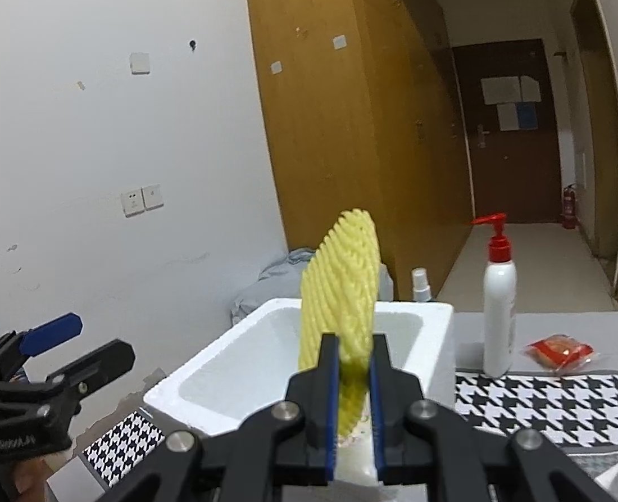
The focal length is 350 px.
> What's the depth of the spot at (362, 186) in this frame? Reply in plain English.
It's 58 inches away.
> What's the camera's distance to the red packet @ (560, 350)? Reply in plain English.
It's 13 inches away.
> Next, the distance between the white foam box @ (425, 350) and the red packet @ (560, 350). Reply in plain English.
About 11 inches apart.
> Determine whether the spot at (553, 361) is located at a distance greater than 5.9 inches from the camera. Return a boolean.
true
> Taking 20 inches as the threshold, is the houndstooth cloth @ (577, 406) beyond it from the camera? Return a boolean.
false
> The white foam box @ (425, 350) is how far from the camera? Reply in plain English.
Depth: 8 inches.
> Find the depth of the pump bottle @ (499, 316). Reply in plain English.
Looks like 13 inches.
